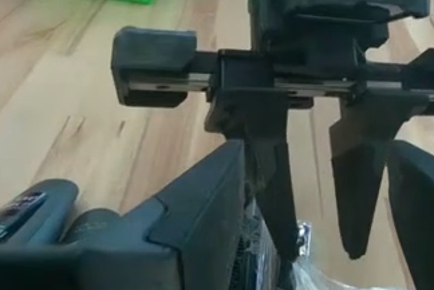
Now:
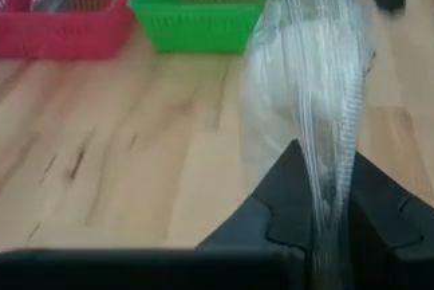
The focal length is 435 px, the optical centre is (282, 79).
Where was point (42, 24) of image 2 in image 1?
out of view
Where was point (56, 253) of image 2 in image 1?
on the gripper
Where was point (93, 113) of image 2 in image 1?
out of view
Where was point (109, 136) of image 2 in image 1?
out of view
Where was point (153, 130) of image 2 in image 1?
[4, 48]
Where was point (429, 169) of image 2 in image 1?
hidden
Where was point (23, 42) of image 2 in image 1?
out of view
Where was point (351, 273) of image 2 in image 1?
on the gripper
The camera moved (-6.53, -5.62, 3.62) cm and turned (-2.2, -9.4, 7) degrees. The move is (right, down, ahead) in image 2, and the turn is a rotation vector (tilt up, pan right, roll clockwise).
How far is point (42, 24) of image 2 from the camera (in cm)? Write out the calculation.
Same point in image 1: out of view, so can't triangulate
Estimated depth ≈ 39.5 cm
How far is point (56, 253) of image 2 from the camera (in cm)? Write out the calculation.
Same point in image 1: it moves with the camera, so can't triangulate
Estimated depth ≈ 3.4 cm
